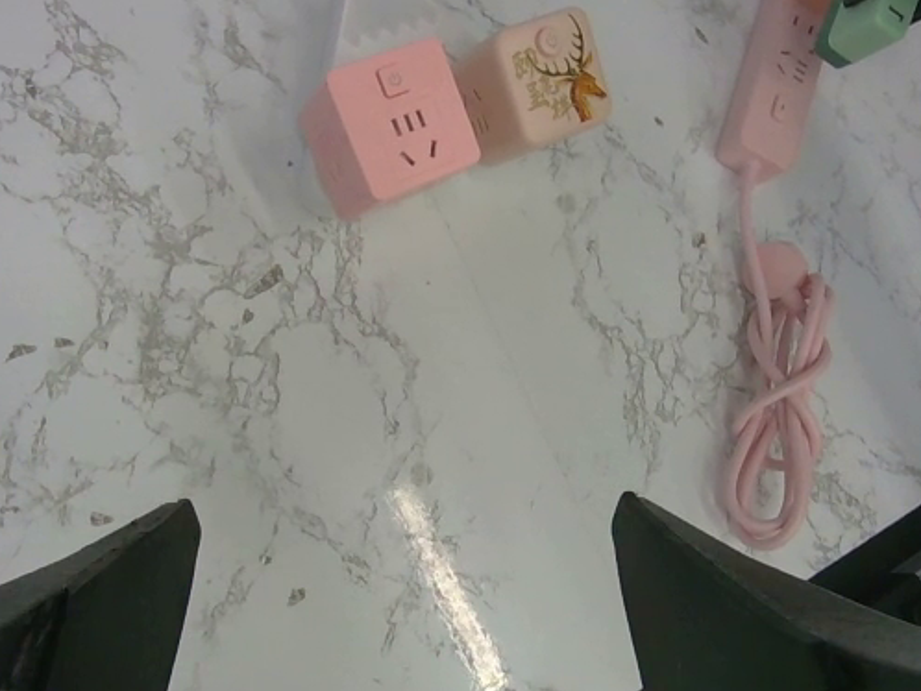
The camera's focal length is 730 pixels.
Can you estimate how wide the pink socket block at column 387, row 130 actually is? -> 7.6 cm
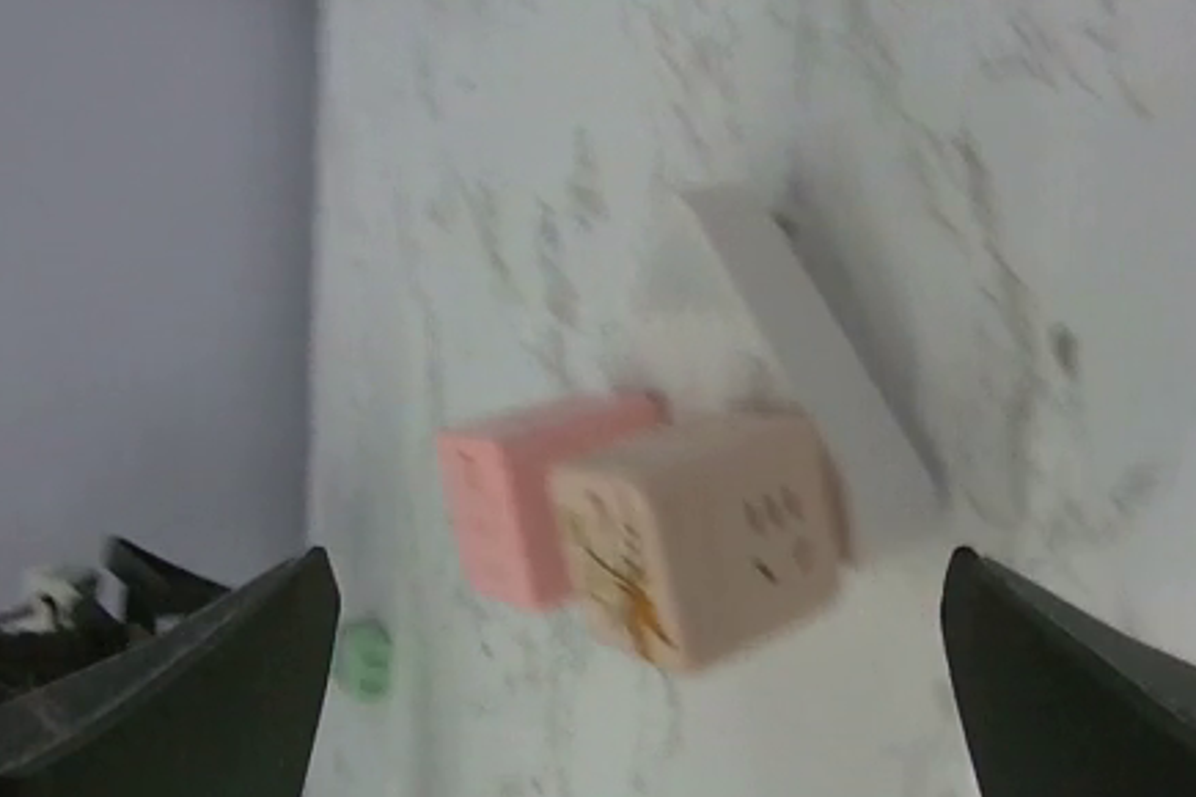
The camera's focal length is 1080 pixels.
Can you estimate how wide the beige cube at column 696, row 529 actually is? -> 7.6 cm
